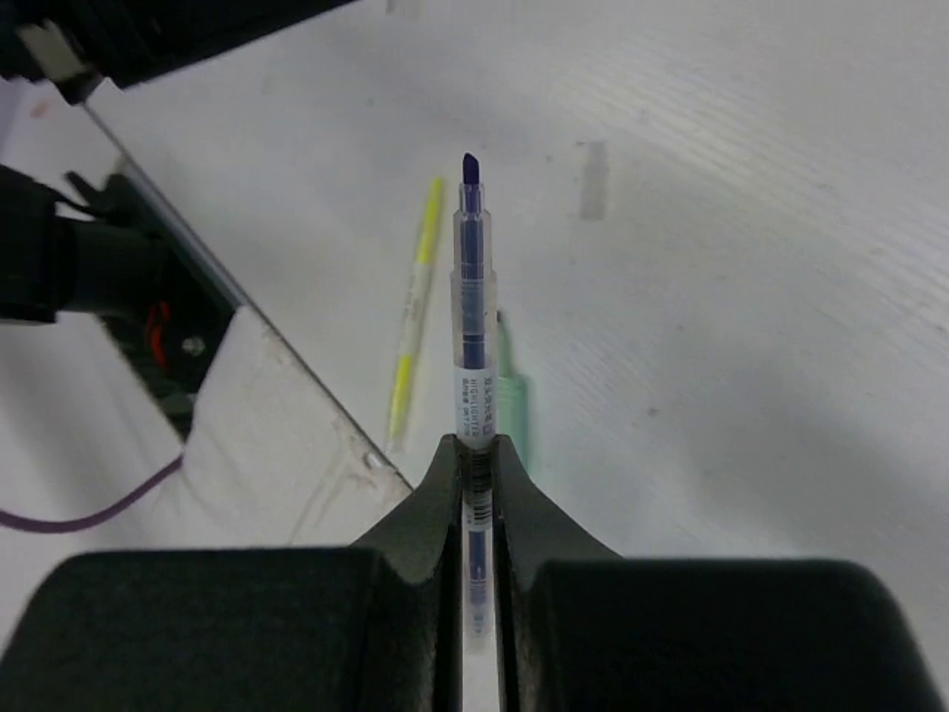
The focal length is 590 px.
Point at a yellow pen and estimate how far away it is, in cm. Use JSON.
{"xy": [412, 315], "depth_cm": 30.6}
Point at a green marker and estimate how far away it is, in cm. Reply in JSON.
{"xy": [512, 384], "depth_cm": 27.0}
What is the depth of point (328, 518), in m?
0.33
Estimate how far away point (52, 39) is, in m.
0.12
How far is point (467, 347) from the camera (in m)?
0.13
